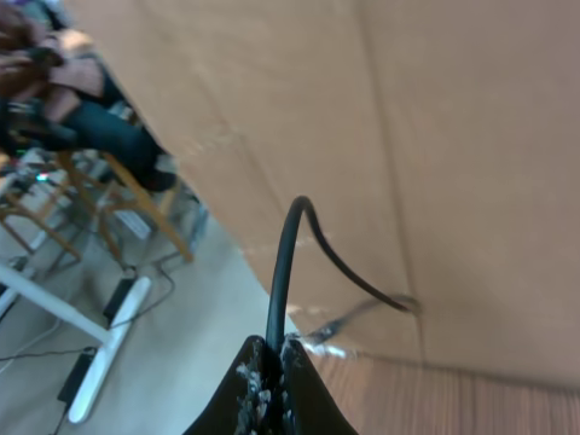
Of the point at <311, 90> and the point at <143, 177>, the more remote from the camera is the point at <143, 177>.
The estimated depth of the point at <245, 324> from the camera is 1.50m.
Along the camera's viewing axis, the point at <18, 360> is 1.66m out.
The range from the camera to the point at <341, 82> is 0.19m.
In camera coordinates, the point at <213, 175> has a depth of 0.28m.
The point at <151, 162> has a depth from the camera of 1.62m.
